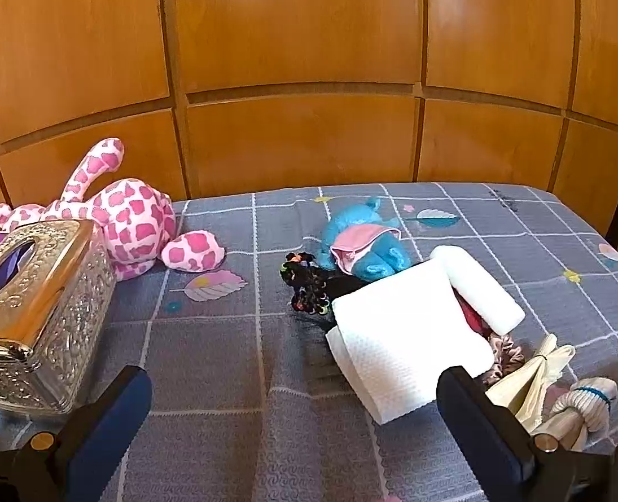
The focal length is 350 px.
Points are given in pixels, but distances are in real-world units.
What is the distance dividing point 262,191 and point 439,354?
1.232 feet

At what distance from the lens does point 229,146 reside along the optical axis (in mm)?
508

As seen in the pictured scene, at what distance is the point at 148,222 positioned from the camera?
310mm

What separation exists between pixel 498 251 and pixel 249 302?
32.4cm

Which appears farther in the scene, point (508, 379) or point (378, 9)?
point (378, 9)

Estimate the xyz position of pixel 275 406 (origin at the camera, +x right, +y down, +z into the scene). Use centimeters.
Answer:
(-2.3, 11.1, 23.0)

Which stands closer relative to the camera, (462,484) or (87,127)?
(462,484)

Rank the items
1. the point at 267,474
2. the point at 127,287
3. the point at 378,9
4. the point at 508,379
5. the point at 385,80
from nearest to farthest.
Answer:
the point at 267,474, the point at 508,379, the point at 127,287, the point at 378,9, the point at 385,80

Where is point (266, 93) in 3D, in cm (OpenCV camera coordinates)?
(-6.0, -23.0, 46.8)

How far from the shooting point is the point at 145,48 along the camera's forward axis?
39.3 centimetres

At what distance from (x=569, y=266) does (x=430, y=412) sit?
0.33 meters

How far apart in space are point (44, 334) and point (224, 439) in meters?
0.15

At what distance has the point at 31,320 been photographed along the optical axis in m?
0.17

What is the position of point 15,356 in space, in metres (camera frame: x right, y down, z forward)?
(-0.185, 0.065, 0.154)

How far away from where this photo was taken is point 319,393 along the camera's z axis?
25.6 centimetres

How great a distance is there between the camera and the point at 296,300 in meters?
0.32

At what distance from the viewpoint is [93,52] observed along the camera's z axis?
0.38 m

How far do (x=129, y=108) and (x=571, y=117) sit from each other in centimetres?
81.6

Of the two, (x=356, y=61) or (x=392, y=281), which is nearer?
(x=392, y=281)

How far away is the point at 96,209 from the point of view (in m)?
0.28

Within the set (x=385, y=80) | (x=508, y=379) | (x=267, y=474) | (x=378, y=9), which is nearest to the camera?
(x=267, y=474)

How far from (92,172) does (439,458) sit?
42.8 cm

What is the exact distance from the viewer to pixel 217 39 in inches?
16.07
